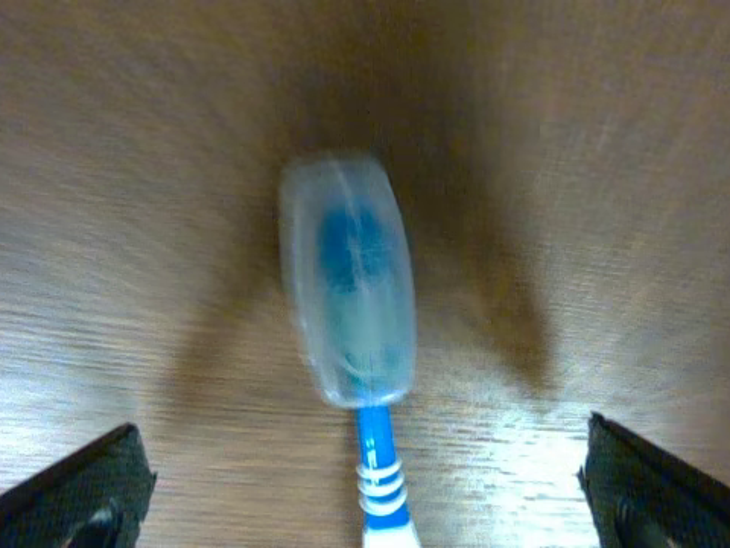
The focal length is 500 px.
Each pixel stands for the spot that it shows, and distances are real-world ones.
<question>Can you estimate how far the spot at <606, 34> is from the spot at <53, 43>? Answer in a sentence.</question>
<answer>distance from the spot at <53, 43> to the spot at <606, 34> is roughly 10.0 centimetres</answer>
<question>Can you estimate how far the spot at <545, 189> is from the spot at <248, 274>? Answer in a sentence.</question>
<answer>distance from the spot at <248, 274> to the spot at <545, 189> is roughly 6.2 centimetres</answer>
<question>Can you estimate how far the spot at <478, 29> is from the spot at <534, 366>? Answer in a sentence.</question>
<answer>distance from the spot at <534, 366> to the spot at <478, 29> is roughly 7.1 centimetres</answer>
<question>Give me the range from the camera to the spot at <53, 43>. Answer in a sentence.</question>
<answer>The distance between the lens and the spot at <53, 43> is 8.8 centimetres.</answer>
<question>Check whether the distance from the camera to the spot at <534, 366> is below 5 centimetres.</question>
<answer>No</answer>
<question>In this picture, how far from the camera is the spot at <545, 189>? Answer in a sentence.</question>
<answer>The spot at <545, 189> is at a depth of 9.9 centimetres.</answer>
<question>Please report the distance between the lens and the spot at <393, 376>. Answer in a sentence.</question>
<answer>The depth of the spot at <393, 376> is 8.7 centimetres.</answer>
<question>Checking: how far is the spot at <606, 34> from my camera right now? Answer in a sentence.</question>
<answer>The distance from the camera to the spot at <606, 34> is 9.1 centimetres.</answer>
